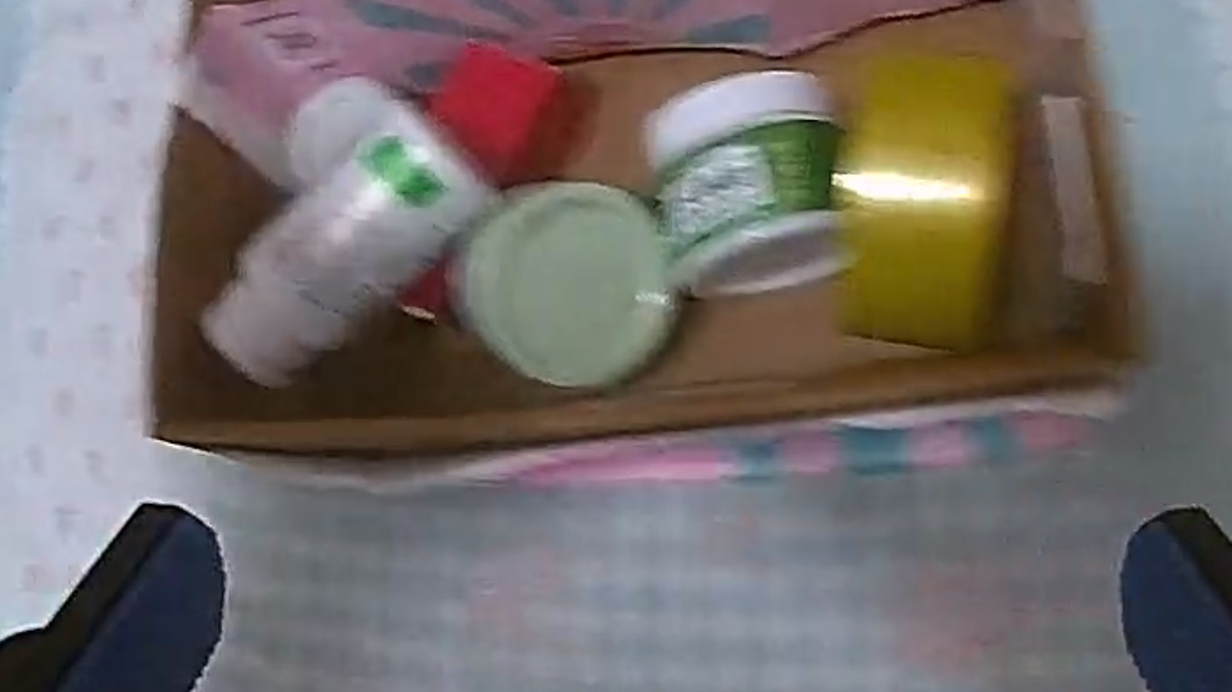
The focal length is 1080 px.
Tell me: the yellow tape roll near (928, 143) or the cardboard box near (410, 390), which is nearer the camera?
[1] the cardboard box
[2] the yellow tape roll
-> [2] the yellow tape roll
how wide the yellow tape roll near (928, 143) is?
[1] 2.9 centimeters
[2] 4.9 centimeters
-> [2] 4.9 centimeters
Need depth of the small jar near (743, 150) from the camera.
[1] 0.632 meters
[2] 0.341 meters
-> [2] 0.341 meters
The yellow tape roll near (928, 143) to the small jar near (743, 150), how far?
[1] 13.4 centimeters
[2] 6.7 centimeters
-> [2] 6.7 centimeters
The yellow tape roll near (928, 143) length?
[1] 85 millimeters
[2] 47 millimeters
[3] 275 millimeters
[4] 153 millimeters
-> [1] 85 millimeters
